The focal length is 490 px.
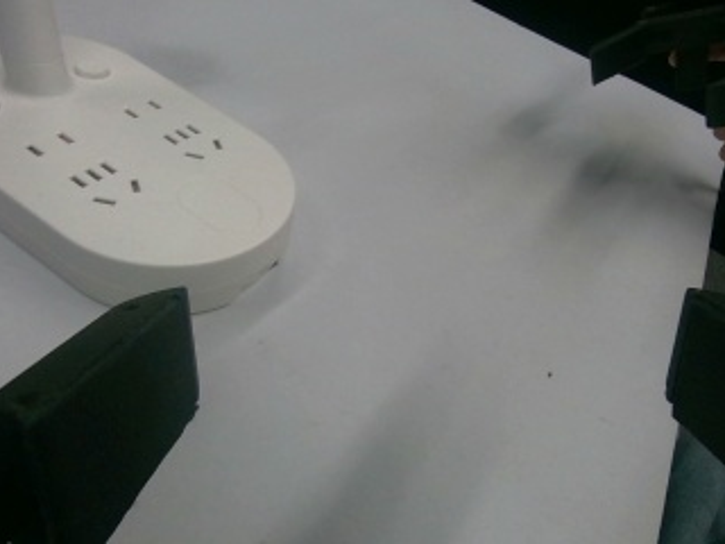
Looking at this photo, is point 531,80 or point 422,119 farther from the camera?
point 531,80

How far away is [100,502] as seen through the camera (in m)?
0.067

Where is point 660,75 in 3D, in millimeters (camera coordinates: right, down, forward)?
(327, -215, 521)

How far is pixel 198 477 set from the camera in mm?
159

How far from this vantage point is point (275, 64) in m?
0.342

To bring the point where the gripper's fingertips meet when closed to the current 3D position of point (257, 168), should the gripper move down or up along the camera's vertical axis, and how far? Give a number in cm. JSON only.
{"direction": "up", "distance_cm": 5.3}

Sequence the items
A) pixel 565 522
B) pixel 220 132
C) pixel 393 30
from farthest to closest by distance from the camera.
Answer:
pixel 393 30
pixel 220 132
pixel 565 522

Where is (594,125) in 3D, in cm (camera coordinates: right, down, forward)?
(19.6, -12.3, 40.5)

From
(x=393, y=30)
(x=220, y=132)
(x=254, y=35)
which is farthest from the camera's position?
(x=393, y=30)

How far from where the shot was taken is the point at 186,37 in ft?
1.112

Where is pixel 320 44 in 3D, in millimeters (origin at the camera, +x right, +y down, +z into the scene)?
(-32, -175, 379)

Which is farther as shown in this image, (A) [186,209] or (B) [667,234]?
(B) [667,234]

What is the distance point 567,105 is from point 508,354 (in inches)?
11.44

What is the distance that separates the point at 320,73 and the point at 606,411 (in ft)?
0.921

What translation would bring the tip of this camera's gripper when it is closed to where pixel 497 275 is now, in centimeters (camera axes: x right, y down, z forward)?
(5.6, -0.6, 14.3)

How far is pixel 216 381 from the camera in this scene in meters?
0.182

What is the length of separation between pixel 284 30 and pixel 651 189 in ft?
0.997

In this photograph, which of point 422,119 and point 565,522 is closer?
point 565,522

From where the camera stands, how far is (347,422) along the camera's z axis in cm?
18.3

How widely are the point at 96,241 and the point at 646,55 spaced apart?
32.6cm

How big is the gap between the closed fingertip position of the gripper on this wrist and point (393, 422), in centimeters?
8.9

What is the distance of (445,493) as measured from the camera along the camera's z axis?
0.568ft

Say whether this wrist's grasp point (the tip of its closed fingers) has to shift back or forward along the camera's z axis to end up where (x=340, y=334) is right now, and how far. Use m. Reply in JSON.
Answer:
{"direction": "forward", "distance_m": 0.095}

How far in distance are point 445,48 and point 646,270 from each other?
26.4 cm

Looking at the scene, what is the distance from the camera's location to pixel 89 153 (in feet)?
0.657

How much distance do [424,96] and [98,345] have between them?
33.8 cm

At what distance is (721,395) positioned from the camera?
0.074m
